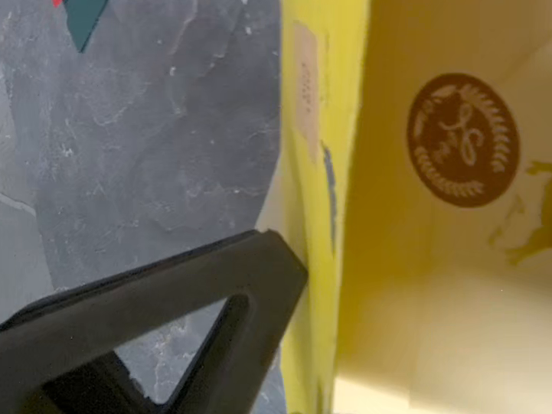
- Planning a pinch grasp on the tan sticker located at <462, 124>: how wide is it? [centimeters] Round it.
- About 3 cm
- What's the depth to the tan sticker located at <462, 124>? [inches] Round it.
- About 5 in
